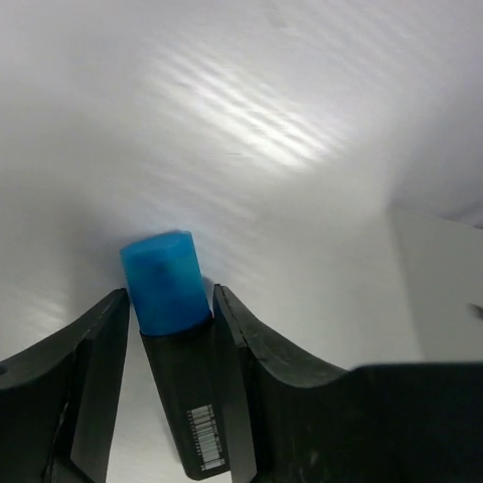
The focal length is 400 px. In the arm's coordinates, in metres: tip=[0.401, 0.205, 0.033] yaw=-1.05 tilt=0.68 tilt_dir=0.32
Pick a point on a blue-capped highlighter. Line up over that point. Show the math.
Blue-capped highlighter: pixel (160, 264)
Where the gripper would land: (170, 295)
Offset right in the image ≈ -0.004 m
Offset up in the image ≈ 0.016 m
Image right, in the arm's axes = (cos(yaw), sin(yaw)) = (cos(-1.05), sin(-1.05)) = (0.498, -0.867)
Image up, in the arm's axes = (-sin(yaw), cos(yaw)) = (0.867, 0.498)
Move = offset right × image right + offset up × image up = -0.004 × (0.498, -0.867) + 0.016 × (0.867, 0.498) = (0.012, 0.011) m
Goal = tip + move = (0.401, 0.205) + (0.012, 0.011) = (0.413, 0.216) m
Length of the move = √(0.012² + 0.011²) = 0.016 m
Lined up before moving (within 0.02 m)? 0.016 < 0.02, so yes
